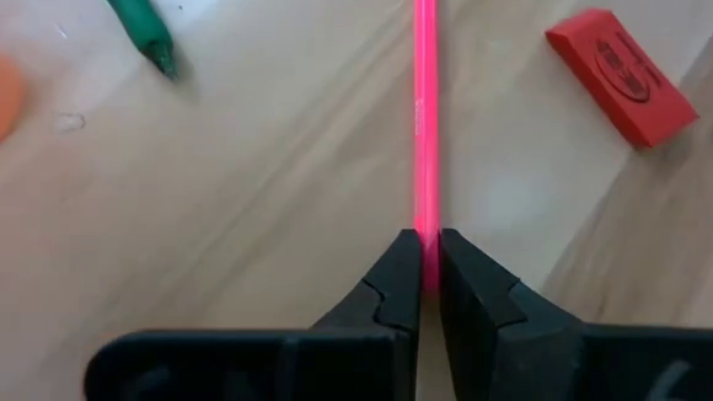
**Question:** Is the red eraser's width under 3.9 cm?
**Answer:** yes

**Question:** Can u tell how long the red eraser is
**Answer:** 4.8 cm

